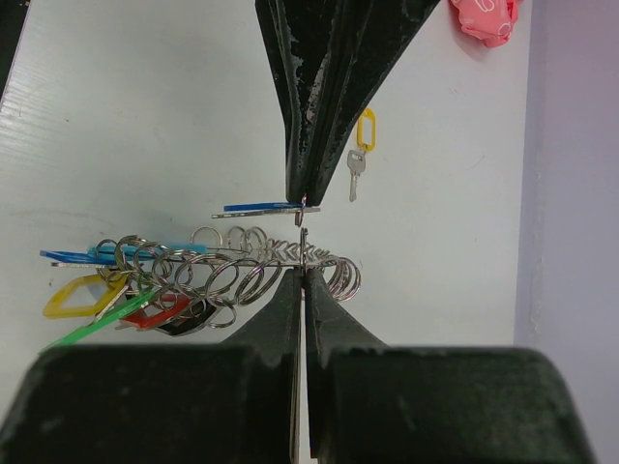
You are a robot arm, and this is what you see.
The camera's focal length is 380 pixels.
In this picture, how far from the camera is point column 391, row 204 (metres)? Number only.

0.425

How far is point column 212, row 341 to point column 53, row 174 (metres)? Number only.

0.153

Tell me how far it is between point column 568, row 376 and point column 19, row 150. In metres, please. Number only.

0.721

Is point column 210, row 211 further back in the scene than point column 19, row 150? True or false?

True

